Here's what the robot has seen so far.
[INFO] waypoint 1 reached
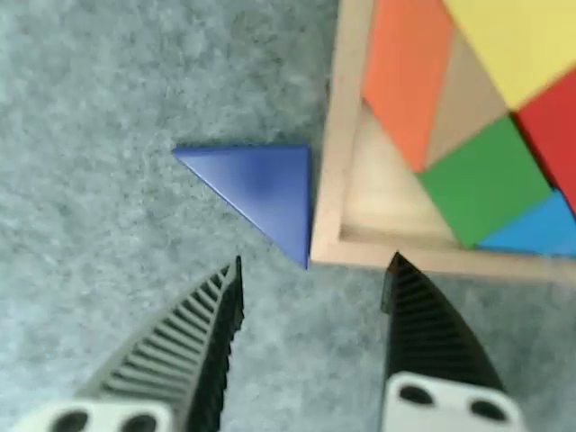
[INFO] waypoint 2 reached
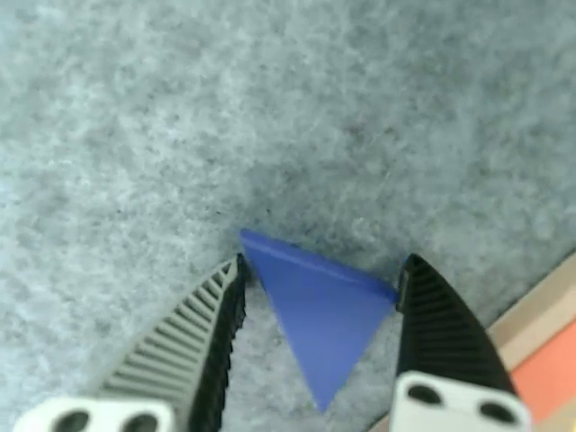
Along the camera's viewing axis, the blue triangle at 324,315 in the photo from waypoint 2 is 11.3 cm out.
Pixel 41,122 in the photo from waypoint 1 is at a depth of 14.7 cm.
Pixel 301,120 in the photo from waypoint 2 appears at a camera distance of 9.7 cm.
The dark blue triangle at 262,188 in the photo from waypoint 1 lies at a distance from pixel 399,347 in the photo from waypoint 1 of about 8.2 cm.
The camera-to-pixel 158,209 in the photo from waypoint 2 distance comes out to 10.3 cm.
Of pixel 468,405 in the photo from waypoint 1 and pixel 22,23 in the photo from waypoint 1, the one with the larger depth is pixel 22,23 in the photo from waypoint 1.
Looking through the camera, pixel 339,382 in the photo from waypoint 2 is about 12.4 cm away.
